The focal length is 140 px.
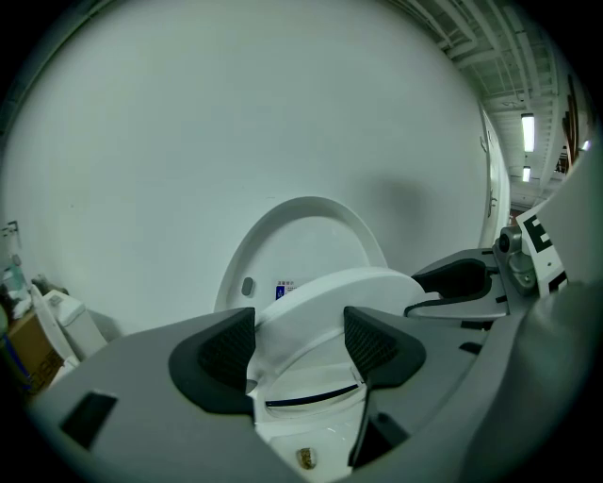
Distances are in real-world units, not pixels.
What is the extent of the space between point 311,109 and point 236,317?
0.424 meters

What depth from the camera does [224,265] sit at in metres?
0.297

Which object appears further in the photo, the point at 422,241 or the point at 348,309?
the point at 422,241

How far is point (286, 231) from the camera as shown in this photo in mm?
304

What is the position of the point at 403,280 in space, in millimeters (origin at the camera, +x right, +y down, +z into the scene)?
(88, 35, 103)

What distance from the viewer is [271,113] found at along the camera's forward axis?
265 millimetres

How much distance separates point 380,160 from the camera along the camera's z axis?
0.349 m

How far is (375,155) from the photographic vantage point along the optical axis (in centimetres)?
34.2

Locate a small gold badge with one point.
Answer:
[301, 460]

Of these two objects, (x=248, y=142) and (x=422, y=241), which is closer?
(x=248, y=142)

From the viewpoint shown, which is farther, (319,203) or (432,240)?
(432,240)

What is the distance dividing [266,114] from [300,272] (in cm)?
37.4

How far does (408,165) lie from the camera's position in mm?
377

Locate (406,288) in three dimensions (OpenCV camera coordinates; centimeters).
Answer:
(9.4, 4.4, 10.5)

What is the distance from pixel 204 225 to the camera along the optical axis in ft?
0.938

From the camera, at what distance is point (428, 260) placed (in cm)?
43.7

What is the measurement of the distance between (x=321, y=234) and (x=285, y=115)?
0.297 meters

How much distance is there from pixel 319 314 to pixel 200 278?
0.324 m
